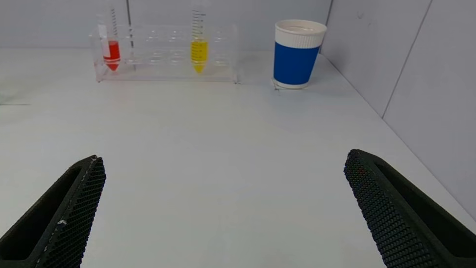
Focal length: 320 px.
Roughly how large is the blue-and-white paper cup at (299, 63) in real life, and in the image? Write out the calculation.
Real size ≈ 11.0 cm
Edges: (298, 88), (301, 20)
Apparent size = √((301 - 298)² + (88 - 20)²) = 68 px
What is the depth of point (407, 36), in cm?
39.7
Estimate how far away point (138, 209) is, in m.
0.304
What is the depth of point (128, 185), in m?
0.331
